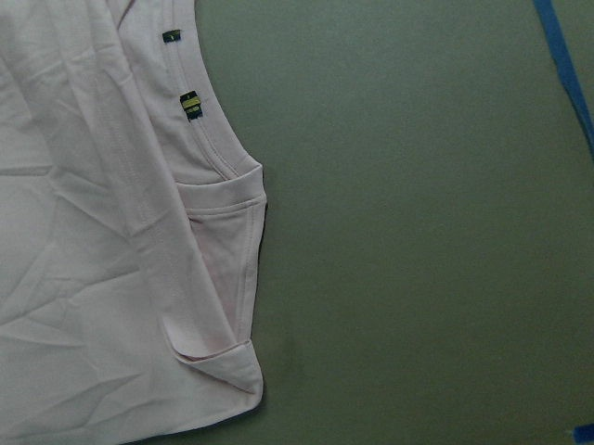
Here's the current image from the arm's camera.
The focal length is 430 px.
- Give the depth of the spot at <425, 61> relative to the camera. Report lengths in m. Leave out the unit.
= 0.270
- Between the spot at <373, 48> and the spot at <451, 340>, what's the distance, in m? Leave out the unit.
= 0.191
- Guess how far the spot at <451, 340> is from the lens. Report lengths in m. Leave out the unit.
= 0.265
